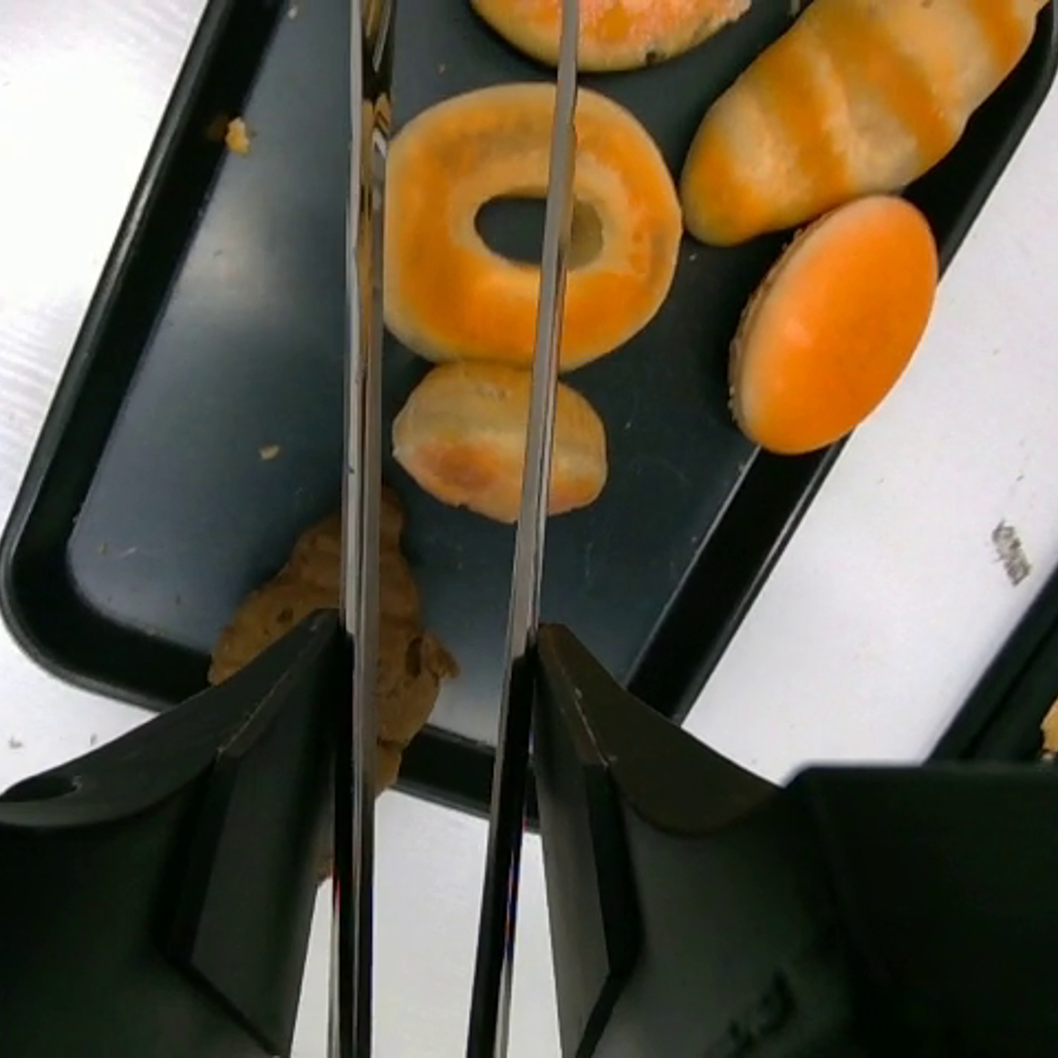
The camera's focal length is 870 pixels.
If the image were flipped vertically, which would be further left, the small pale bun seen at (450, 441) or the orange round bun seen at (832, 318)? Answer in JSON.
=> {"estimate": "the small pale bun"}
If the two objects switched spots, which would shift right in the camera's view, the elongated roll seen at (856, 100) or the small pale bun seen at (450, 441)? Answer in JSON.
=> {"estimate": "the small pale bun"}
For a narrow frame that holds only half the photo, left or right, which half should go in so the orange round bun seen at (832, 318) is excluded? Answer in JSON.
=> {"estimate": "left"}
